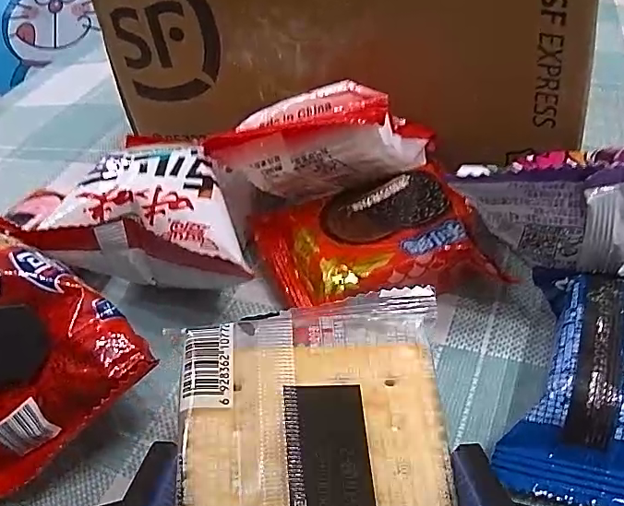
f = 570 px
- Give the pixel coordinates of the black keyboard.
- no black keyboard in this image
- Let me know the depth of pixel (420, 260).
- 18.4 cm
- Find a purple bag. Give the pixel, then the depth in centimeters.
- (584, 205), 14.6 cm
- How far off is pixel (211, 92) from pixel (252, 444)?
- 18.0 cm
- Give a pixel on a blue biscuit pack, and its distance along the optical axis in centimeters.
- (621, 399), 13.3 cm
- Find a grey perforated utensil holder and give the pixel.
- no grey perforated utensil holder visible
